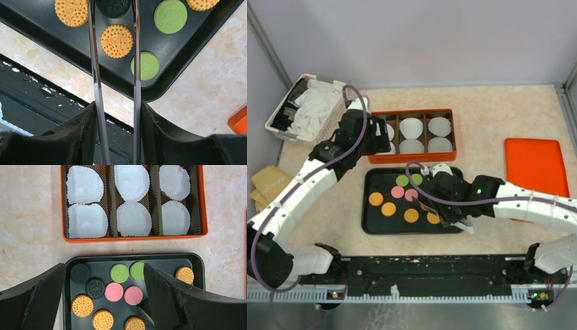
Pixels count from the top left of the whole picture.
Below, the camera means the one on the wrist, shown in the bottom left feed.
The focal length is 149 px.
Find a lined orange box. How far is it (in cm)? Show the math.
Position in the image: (134, 238)
Endpoints: (61, 203), (204, 200)
Span in pixels = √((204 - 61)² + (203 - 200)²) = 143 px
Real span ≈ 32.0 cm
Distance from the camera = focal length · real span / span in pixels = 149 · 32.0 / 143 = 33.3 cm
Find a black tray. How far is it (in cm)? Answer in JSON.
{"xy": [100, 264], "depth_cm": 34.9}
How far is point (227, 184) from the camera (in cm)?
41.6
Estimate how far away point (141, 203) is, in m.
0.36
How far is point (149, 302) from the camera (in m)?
0.13
